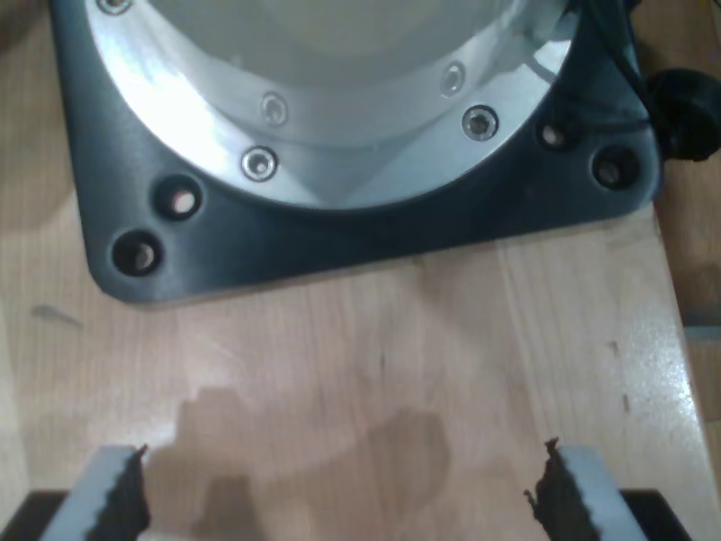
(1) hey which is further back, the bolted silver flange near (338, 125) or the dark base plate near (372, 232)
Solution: The farther one is the dark base plate.
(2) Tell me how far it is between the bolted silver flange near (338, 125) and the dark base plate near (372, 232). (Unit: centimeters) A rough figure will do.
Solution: I get 4 centimeters.
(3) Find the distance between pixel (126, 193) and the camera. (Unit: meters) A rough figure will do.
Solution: 0.17 meters.
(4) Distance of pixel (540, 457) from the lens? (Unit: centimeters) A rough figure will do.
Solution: Pixel (540, 457) sits about 17 centimeters away.
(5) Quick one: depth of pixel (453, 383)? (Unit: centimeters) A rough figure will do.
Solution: About 18 centimeters from the camera.
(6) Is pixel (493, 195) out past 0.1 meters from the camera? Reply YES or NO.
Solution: YES
